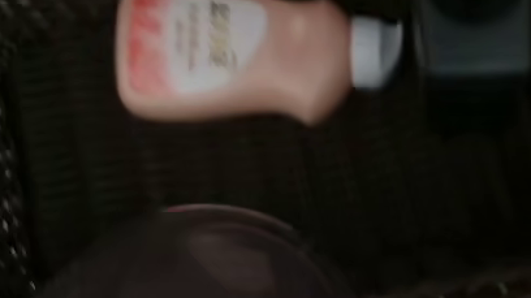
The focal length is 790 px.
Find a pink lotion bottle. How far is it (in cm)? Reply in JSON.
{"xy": [203, 54], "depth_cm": 30.5}
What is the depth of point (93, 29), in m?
0.34
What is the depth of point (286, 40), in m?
0.31
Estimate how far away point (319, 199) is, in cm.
33.0
